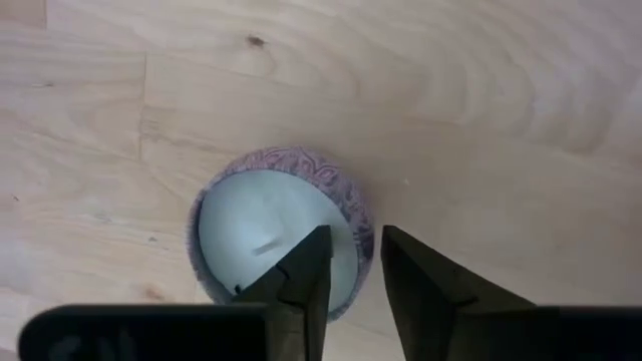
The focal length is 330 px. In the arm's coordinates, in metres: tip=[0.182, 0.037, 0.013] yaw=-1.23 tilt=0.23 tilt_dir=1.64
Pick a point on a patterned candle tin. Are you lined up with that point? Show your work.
Patterned candle tin: at (276, 236)
Where the gripper would land: (353, 238)
Error right in the image ≈ -0.025 m
Error up in the image ≈ 0.000 m
Image right, in the arm's axes = (cos(yaw), sin(yaw)) = (cos(-1.23), sin(-1.23)) = (0.334, -0.942)
Image up, in the arm's axes = (-sin(yaw), cos(yaw)) = (0.942, 0.334)
Move = error right · image right + error up · image up = -0.025 · (0.334, -0.942) + 0.000 · (0.942, 0.334) = (-0.008, 0.024) m
Goal = tip + move = (0.182, 0.037) + (-0.008, 0.024) = (0.174, 0.061) m
Length of the move = √((-0.008)² + 0.024²) = 0.025 m
Lined up (within 0.02 m)? 0.025 ≥ 0.02, so no
